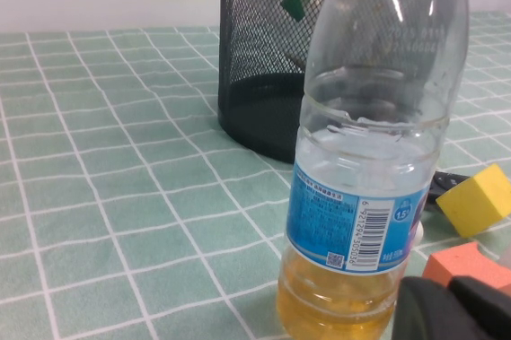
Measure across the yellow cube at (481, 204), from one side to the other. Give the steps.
Actual span ≈ 3.5 cm
Edges: (466, 179), (493, 223)
Span in the image = sqrt((493 - 466)^2 + (223 - 179)^2) = 52 px
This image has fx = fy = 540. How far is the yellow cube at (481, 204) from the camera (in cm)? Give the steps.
Distance from the camera = focal length * actual span / span in the image = 540 * 3.5 / 52 = 36.3 cm
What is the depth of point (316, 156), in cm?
23.3
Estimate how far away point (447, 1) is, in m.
0.202
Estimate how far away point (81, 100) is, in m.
0.541
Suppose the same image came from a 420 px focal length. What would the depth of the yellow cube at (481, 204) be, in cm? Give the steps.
Distance from the camera = focal length * actual span / span in the image = 420 * 3.5 / 52 = 28.3 cm
